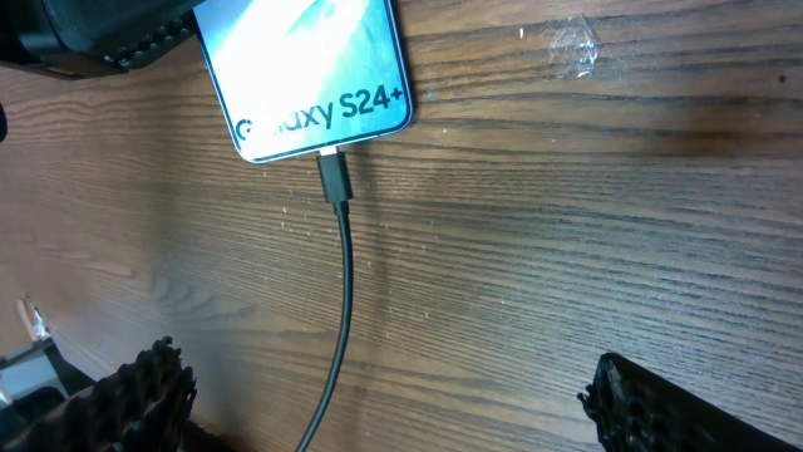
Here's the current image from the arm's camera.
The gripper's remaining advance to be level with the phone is 10.4 cm.
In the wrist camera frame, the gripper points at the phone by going up.
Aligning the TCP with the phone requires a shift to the left.
